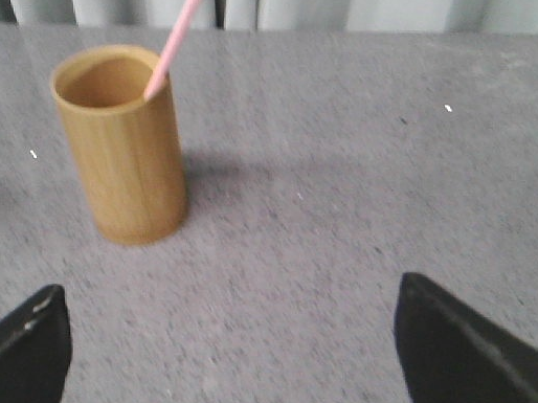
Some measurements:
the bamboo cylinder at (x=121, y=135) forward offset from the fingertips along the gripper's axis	21.5 cm
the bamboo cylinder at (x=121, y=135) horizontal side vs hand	left
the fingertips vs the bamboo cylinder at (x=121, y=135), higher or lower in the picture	lower
